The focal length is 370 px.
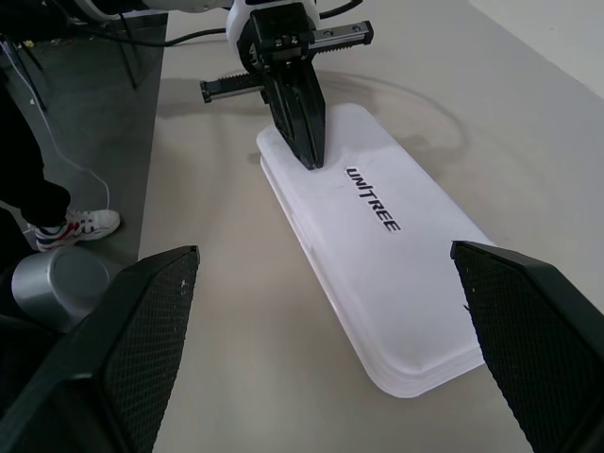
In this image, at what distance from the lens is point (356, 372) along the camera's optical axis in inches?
7.18

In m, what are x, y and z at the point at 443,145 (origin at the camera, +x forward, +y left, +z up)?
(0.281, -0.110, 0.060)

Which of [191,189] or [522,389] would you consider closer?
[522,389]

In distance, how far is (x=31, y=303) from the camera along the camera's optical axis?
13.36 inches

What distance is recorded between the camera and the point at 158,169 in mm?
290

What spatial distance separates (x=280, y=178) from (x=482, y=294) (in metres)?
0.174

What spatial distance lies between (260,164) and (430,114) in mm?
146

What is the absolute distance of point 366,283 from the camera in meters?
0.196

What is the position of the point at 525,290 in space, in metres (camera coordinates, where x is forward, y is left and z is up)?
(0.072, -0.044, -0.013)

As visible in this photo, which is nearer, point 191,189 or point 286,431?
point 286,431

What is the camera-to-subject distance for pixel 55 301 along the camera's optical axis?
33.6 cm

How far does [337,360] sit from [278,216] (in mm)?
102

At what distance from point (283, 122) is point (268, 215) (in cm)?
6.2

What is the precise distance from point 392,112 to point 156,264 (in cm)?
27.3

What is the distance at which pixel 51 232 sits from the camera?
3.426ft

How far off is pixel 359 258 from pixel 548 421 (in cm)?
14.2

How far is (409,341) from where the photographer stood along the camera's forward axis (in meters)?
0.173

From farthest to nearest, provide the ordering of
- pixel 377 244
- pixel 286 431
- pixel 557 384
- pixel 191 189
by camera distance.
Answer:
pixel 191 189 > pixel 377 244 > pixel 286 431 > pixel 557 384

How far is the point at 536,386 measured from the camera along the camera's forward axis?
6.7 centimetres

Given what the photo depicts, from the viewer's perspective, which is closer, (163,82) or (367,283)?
(367,283)

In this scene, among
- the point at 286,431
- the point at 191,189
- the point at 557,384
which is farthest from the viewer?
the point at 191,189

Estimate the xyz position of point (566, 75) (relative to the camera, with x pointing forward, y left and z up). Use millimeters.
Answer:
(325, -237, 132)

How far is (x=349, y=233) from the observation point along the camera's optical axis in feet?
0.701
